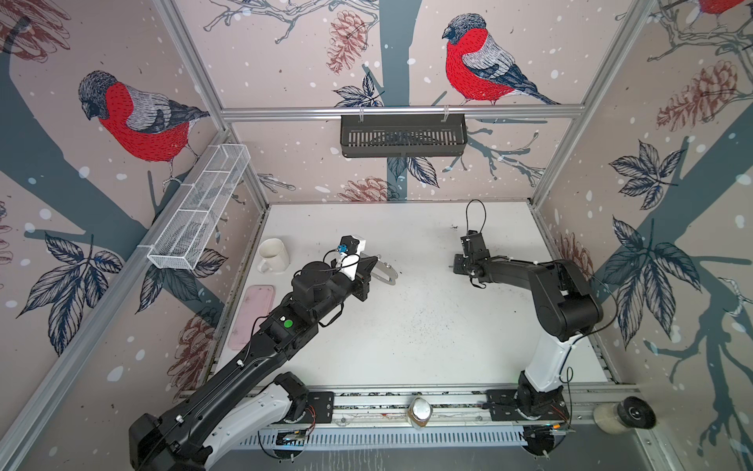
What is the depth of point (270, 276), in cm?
100.2
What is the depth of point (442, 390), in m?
0.778
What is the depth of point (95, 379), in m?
0.582
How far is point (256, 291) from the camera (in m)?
0.950
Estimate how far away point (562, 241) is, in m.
1.098
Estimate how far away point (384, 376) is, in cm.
80.1
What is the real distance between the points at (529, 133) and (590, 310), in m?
0.741
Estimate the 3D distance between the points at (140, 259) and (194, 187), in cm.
24.9
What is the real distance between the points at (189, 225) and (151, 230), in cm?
8.9
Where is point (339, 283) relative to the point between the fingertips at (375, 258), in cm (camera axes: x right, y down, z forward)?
-7.3, 4.3, -10.0
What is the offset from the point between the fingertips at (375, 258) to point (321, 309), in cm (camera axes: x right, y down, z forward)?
-10.3, 8.6, -14.0
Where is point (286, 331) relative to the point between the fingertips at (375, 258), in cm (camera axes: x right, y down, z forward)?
-15.3, 11.0, -19.3
